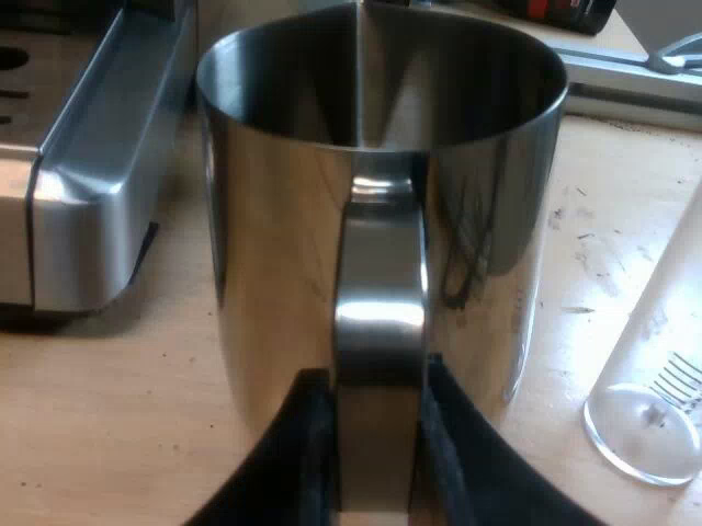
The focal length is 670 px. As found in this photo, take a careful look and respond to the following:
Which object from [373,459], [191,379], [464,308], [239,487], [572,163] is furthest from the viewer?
[572,163]

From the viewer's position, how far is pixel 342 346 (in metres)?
0.087

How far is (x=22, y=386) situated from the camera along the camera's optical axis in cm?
20.7

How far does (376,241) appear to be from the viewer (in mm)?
97

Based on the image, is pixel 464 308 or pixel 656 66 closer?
pixel 464 308

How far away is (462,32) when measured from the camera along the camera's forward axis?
171 mm

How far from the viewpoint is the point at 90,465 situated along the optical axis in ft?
0.627

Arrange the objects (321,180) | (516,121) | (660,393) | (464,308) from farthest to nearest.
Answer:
(660,393)
(516,121)
(464,308)
(321,180)

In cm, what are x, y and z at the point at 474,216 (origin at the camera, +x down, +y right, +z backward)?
(-1.1, 2.2, -12.9)

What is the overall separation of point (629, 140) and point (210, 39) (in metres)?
0.242

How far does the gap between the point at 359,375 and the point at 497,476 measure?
0.022 m

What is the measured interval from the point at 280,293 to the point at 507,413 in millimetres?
118

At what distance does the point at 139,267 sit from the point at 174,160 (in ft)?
0.245

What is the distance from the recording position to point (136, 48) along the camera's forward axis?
265mm

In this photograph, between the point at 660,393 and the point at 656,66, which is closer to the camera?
the point at 660,393

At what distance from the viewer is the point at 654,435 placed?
0.206 metres

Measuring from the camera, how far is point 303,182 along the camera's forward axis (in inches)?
4.76

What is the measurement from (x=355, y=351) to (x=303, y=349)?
61 mm

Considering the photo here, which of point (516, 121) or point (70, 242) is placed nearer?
point (516, 121)

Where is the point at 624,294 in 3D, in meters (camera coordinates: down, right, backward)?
(0.008, 0.112, -0.287)

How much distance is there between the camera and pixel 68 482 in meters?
0.186

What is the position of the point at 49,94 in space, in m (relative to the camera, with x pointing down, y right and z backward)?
(-0.060, -0.103, -0.224)

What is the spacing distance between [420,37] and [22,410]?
15.7 centimetres
